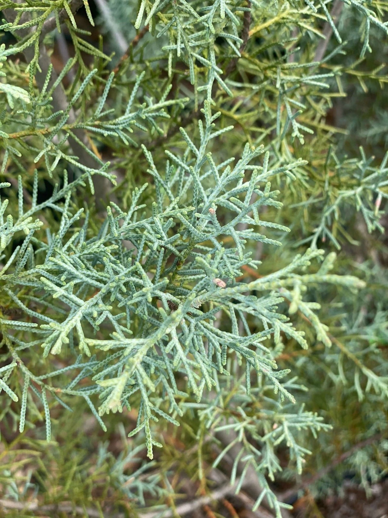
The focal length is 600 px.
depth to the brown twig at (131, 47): 10 in
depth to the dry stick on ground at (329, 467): 15 in
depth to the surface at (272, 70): 10 in
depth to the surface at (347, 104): 18 in
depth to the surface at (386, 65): 16 in
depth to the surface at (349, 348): 14 in
